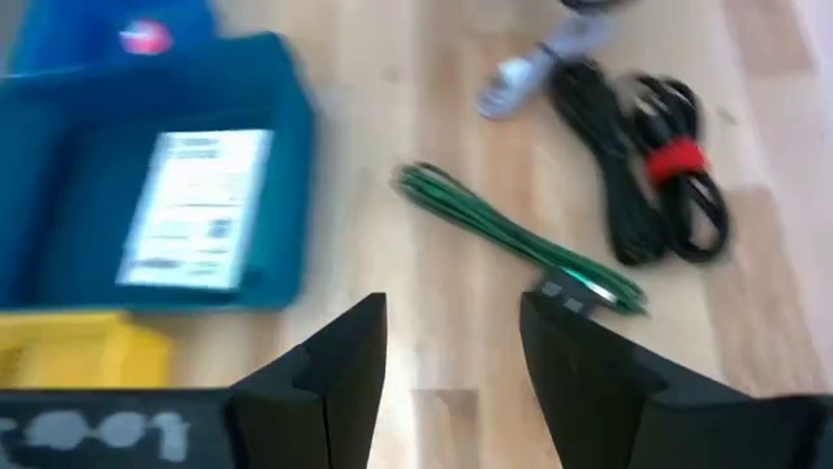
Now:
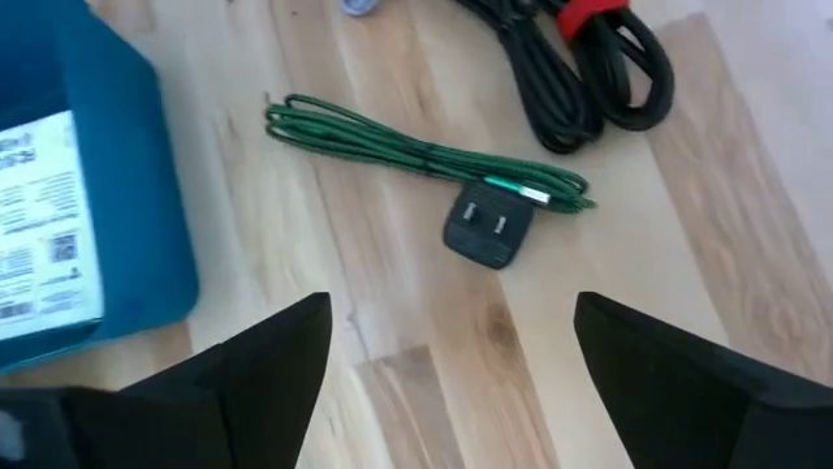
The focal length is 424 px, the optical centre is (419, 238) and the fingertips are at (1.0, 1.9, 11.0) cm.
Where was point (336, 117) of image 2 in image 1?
[454, 189]
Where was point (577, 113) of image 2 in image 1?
[648, 238]
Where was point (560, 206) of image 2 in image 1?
[619, 307]
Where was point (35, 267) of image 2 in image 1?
[191, 237]
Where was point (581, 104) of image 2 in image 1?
[652, 232]
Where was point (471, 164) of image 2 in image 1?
[555, 255]
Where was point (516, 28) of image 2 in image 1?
[613, 161]
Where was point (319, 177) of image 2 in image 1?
[425, 232]
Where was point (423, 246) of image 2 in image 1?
[497, 309]
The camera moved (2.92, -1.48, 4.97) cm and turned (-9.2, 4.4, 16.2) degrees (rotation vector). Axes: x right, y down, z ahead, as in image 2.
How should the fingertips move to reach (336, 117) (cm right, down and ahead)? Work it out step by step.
In image 1: (454, 189)
Lens distortion: small
With the camera's turn undone = (454, 189) rotated by (9.2, -4.4, -16.2) degrees = (397, 116)
Shift in x = 397 − 336 = 61 px
Pixels from centre = 397 − 419 = -22 px
Depth = (focal length × move right − pixels from centre × move ahead) ÷ shift = (424 × 2.92 − (-22) × 4.97) ÷ 61 = (1238.08 − (-109.34)) ÷ 61 = 1347.42 ÷ 61 = 22.1 cm
Right of the camera = (x − centre x) × depth ÷ focal length = (336 − 419) × 22.1 ÷ 424 = -4.3 cm
Down from the camera = (y − centre y) × depth ÷ focal length = (117 − 238) × 22.1 ÷ 424 = -6.3 cm
Offset = (right, down, depth) − fingertips = (-4.3, -6.3, 22.1) − (1.0, 1.9, 11.0) = (-5.3, -8.2, 11.1) cm
Between the fingers? no
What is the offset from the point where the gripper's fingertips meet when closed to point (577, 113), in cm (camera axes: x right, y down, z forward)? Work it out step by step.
In image 1: (648, 238)
Lens distortion: small, but there's too little parallax to triangulate reliably
Estimated depth ≈ 18.8 cm
Right of the camera = (x − centre x) × depth ÷ focal length = (577 − 419) × 18.8 ÷ 424 = 7.0 cm
Down from the camera = (y − centre y) × depth ÷ focal length = (113 − 238) × 18.8 ÷ 424 = -5.5 cm
Offset = (right, down, depth) − fingertips = (7.0, -5.5, 18.8) − (1.0, 1.9, 11.0) = (6.0, -7.4, 7.8) cm
Between the fingers? no
